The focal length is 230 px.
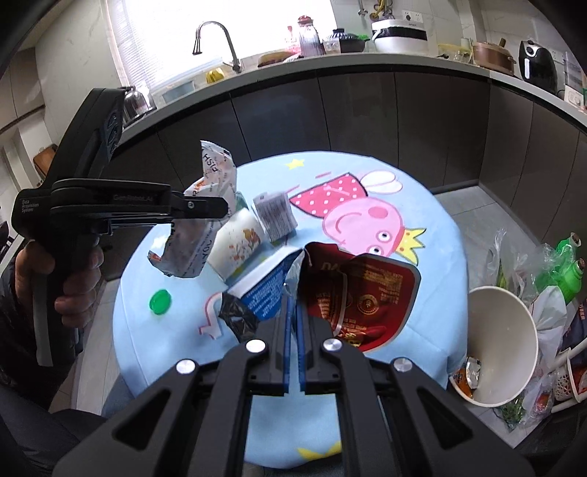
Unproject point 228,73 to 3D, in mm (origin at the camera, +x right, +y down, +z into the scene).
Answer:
(-386, -990, 995)

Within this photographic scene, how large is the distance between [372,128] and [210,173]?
896mm

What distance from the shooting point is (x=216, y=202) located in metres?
0.183

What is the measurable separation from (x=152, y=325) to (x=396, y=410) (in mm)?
305

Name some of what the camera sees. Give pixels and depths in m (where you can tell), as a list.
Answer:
- green cap (160, 301): 0.272 m
- grey packet (275, 215): 0.288 m
- red bag (363, 293): 0.134 m
- white bin (499, 345)

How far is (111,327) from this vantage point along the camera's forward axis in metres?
0.991

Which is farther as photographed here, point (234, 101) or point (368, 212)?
point (234, 101)

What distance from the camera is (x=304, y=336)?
0.281 feet

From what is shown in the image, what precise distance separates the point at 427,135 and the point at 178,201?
1.167m

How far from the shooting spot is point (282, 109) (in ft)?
2.514

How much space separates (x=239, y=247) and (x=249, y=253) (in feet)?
0.060

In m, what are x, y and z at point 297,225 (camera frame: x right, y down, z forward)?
(0.004, -0.026, 0.306)

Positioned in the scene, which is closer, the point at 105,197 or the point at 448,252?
the point at 105,197

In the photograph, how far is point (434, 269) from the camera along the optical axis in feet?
0.713

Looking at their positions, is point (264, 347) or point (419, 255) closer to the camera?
point (264, 347)

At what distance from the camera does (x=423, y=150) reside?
94.4cm

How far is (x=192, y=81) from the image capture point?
0.985 m

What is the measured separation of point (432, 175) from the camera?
3.463ft
